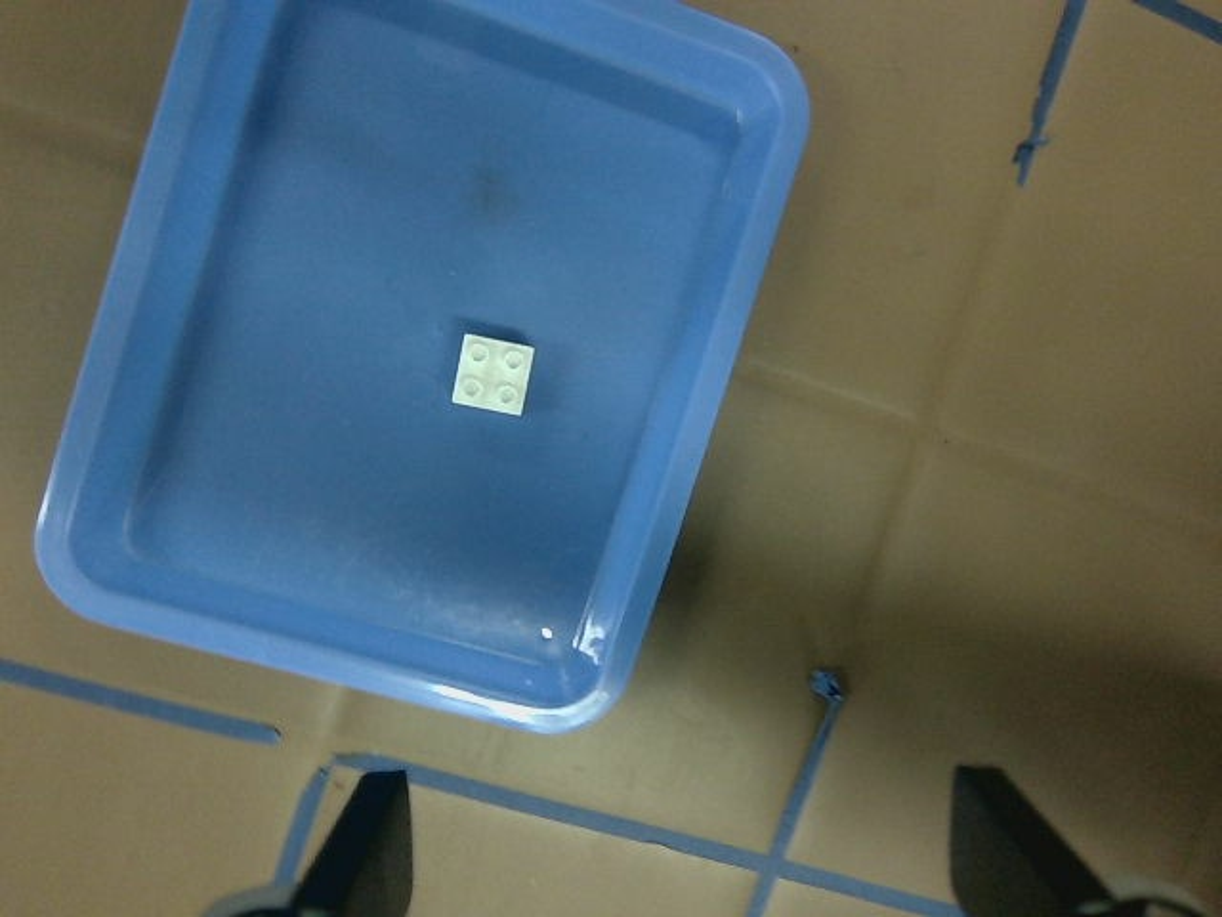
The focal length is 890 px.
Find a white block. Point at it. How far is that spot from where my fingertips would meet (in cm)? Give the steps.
Where the fingertips would meet: pixel (684, 779), depth ≈ 16.0 cm
White block: pixel (493, 367), depth ≈ 40.5 cm
Ahead = object depth - fingertip depth = 40.5 - 16.0 = 24.5 cm
Right of the fingertips ≈ -6.8 cm
Down from the fingertips ≈ -10.1 cm
Total distance = √(ahead² + right² + down²) = √(24.5² + (-6.8)² + (-10.1)²) = 27.4 cm
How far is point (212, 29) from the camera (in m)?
0.361
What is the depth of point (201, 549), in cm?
41.3
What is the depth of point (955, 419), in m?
0.460
